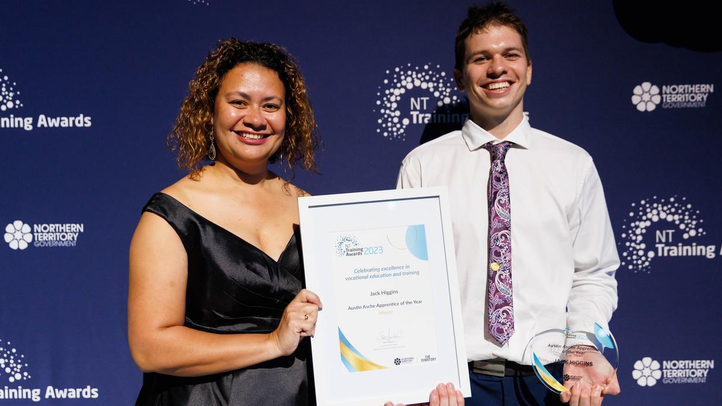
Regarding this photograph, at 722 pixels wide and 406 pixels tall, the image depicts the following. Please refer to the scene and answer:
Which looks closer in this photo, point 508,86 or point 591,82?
point 508,86

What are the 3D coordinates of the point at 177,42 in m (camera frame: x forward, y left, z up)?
(2.59, 0.89, 0.78)

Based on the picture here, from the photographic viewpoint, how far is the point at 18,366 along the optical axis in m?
2.71

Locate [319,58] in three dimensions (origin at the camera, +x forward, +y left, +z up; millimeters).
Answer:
(2586, 201, 700)

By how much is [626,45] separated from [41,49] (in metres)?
2.85

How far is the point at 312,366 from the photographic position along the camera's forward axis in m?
1.61

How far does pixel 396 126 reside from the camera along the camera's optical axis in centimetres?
260

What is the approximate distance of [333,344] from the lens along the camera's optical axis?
1.51 meters

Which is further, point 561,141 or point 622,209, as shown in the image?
point 622,209

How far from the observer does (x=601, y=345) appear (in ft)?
5.31

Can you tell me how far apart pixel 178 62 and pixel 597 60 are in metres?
2.02

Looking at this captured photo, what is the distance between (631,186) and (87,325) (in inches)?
110

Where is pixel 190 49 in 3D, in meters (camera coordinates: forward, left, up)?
(2.60, 0.83, 0.75)

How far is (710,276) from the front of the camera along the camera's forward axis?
2.64 metres

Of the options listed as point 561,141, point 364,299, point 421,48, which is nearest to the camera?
point 364,299

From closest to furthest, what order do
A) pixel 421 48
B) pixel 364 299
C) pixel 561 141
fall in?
pixel 364 299 < pixel 561 141 < pixel 421 48

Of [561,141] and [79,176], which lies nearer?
[561,141]

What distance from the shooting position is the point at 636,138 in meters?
2.59

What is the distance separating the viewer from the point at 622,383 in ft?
8.78

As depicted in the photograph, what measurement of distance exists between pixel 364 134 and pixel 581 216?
1.14 meters

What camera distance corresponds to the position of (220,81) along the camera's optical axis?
162 centimetres

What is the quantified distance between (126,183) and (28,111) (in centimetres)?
62

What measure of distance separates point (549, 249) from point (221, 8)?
73.8 inches
